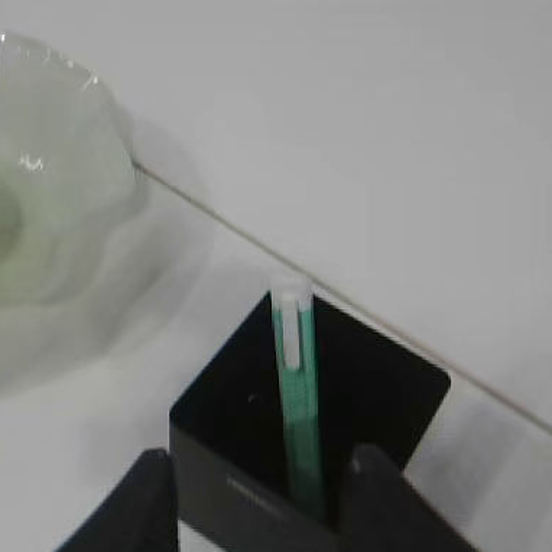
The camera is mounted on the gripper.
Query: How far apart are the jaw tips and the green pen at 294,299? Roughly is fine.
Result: 13 centimeters
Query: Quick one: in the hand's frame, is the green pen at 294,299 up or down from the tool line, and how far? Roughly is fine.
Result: down: 2 centimeters
